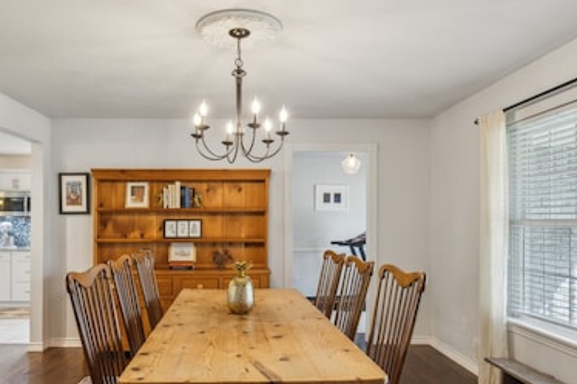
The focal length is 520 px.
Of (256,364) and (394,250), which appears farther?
(394,250)

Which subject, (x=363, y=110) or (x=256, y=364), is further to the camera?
(x=363, y=110)

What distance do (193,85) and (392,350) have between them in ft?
8.97

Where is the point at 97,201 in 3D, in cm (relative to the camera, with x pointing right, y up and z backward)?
(-194, -10, -508)

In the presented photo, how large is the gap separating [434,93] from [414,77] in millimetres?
550

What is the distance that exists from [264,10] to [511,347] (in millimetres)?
2919

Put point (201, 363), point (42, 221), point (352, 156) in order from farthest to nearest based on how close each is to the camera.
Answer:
point (352, 156) → point (42, 221) → point (201, 363)

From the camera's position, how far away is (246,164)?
536 cm

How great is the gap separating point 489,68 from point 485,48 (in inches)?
18.7

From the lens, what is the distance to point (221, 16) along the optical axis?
8.84 ft

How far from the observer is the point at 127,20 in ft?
9.20

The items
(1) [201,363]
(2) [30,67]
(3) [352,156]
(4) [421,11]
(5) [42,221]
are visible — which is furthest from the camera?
(3) [352,156]

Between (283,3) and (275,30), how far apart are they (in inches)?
9.1

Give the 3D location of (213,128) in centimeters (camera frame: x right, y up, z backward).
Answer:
(-79, 65, -537)

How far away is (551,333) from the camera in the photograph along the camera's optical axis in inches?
133

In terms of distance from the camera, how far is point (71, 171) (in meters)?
5.21

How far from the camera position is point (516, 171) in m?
3.99

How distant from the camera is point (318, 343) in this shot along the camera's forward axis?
2.11 m

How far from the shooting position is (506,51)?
3.51 meters

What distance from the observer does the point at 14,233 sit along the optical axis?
7736 millimetres

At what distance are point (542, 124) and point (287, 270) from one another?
8.75ft

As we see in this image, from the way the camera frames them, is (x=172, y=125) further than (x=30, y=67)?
Yes

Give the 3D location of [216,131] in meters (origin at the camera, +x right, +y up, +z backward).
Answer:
(-0.76, 0.61, -5.37)
